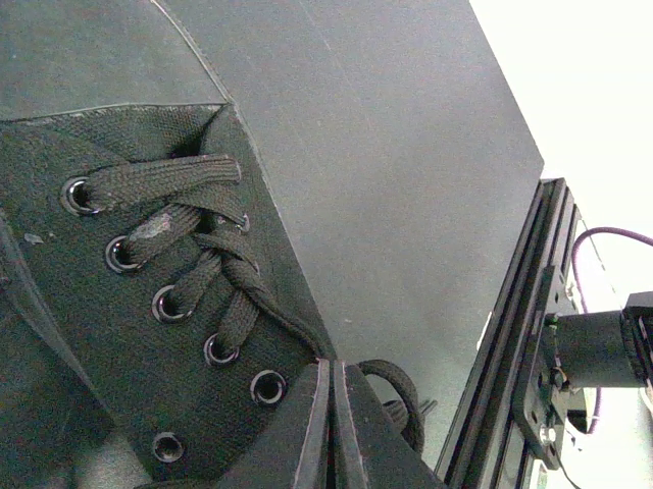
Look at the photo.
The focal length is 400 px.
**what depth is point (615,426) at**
461 millimeters

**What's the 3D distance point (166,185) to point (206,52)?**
110 millimeters

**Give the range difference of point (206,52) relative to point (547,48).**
-312 millimeters

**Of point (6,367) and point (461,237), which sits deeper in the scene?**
Point (461,237)

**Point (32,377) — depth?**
111 millimeters

